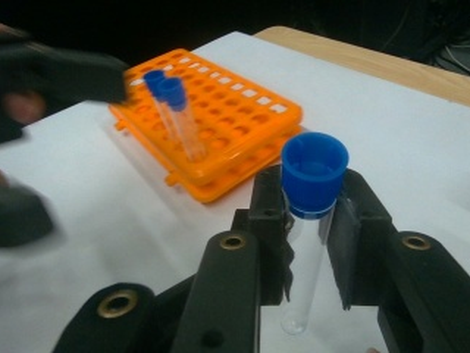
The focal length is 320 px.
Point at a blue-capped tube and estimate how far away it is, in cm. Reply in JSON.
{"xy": [176, 106], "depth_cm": 21.7}
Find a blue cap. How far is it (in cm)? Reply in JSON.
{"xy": [315, 155], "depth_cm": 7.0}
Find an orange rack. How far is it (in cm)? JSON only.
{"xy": [247, 119], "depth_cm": 29.3}
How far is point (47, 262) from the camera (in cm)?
26.7
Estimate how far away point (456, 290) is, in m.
0.05
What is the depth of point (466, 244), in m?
0.23
